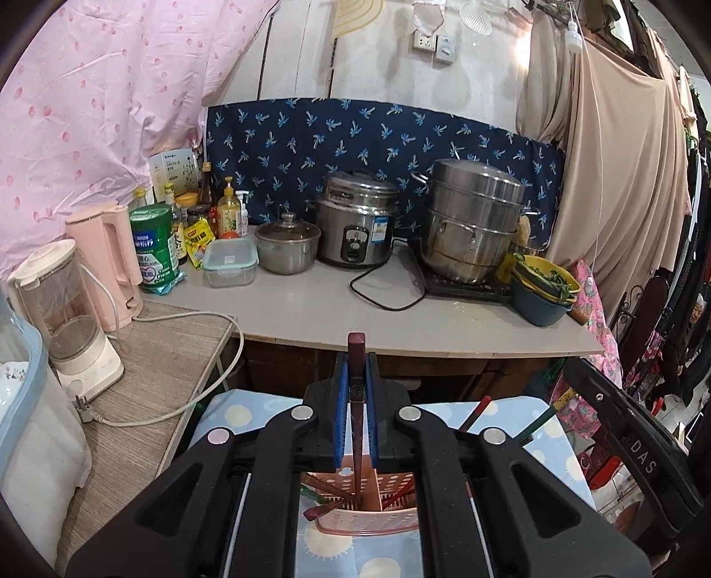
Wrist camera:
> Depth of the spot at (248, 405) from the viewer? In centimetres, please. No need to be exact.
~41 cm
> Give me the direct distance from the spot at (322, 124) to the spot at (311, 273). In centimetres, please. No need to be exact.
~53 cm
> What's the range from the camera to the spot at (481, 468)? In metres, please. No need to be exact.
~0.06 m
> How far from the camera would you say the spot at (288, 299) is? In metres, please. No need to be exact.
~0.64 m
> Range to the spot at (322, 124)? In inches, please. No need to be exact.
~33 in
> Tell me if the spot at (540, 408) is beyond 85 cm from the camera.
no
